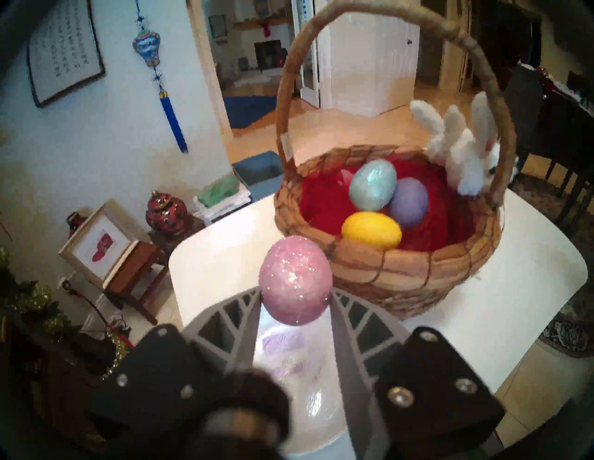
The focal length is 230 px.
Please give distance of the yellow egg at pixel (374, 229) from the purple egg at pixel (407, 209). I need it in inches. The direct distance between the yellow egg at pixel (374, 229) and the purple egg at pixel (407, 209) works out to 1.6 in.
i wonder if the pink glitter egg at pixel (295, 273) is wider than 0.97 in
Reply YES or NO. YES
